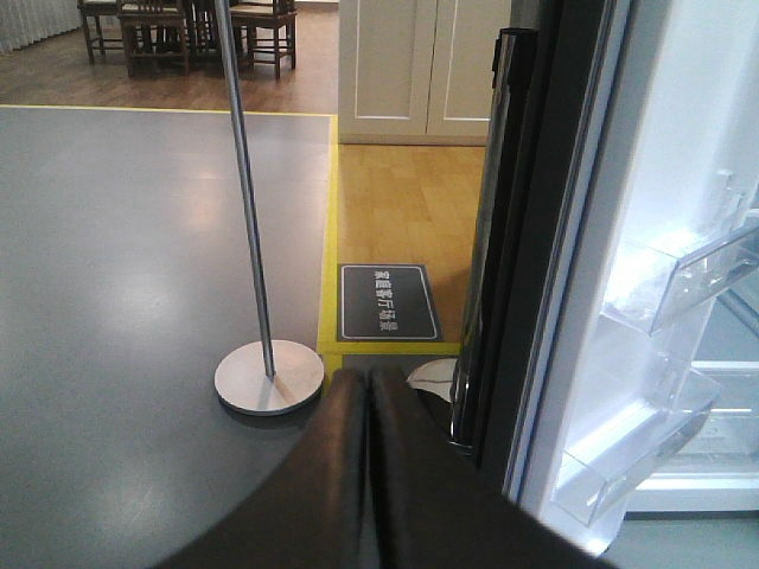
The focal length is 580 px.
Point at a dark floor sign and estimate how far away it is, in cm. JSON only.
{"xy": [386, 299], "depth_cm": 185.5}
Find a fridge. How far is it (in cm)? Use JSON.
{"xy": [605, 391], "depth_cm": 75.2}
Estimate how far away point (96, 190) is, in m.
2.622
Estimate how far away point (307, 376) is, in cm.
147.4
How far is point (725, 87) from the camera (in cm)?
60.0
